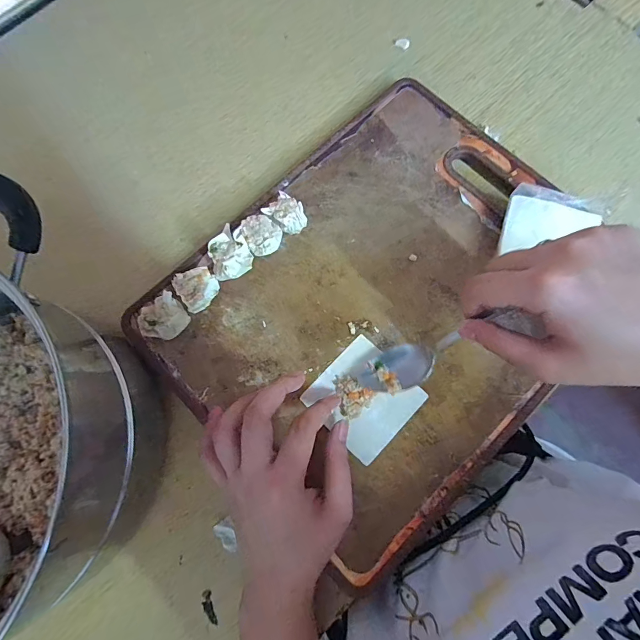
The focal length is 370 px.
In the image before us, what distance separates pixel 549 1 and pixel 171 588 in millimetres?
689

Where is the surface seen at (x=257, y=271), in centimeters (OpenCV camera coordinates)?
(-5.7, -4.4, 33.5)

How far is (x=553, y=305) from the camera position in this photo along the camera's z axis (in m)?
0.19

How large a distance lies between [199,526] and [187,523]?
0.01 metres

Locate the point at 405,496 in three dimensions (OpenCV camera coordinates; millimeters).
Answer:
(66, 136, 285)

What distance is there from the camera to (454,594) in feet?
0.81

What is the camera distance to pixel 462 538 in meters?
0.28

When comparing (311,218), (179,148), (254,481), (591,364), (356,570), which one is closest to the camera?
(591,364)

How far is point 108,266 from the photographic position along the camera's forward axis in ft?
1.13

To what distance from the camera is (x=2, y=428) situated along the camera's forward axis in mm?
279

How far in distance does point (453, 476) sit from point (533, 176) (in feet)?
0.92

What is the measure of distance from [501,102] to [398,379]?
0.32 m

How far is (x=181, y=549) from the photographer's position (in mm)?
299

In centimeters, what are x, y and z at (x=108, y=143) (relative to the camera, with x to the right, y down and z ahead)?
(-22.3, -18.7, 39.1)

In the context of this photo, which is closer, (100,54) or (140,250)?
(140,250)

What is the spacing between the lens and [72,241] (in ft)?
1.13

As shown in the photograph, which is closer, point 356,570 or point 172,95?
point 356,570

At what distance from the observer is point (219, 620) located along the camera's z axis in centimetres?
28.7

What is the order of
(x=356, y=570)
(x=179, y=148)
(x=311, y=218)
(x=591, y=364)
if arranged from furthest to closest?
1. (x=179, y=148)
2. (x=311, y=218)
3. (x=356, y=570)
4. (x=591, y=364)

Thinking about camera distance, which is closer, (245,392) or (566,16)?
(245,392)

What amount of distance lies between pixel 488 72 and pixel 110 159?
1.349 feet

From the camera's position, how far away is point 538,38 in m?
0.40

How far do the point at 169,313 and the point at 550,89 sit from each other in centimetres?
44.6
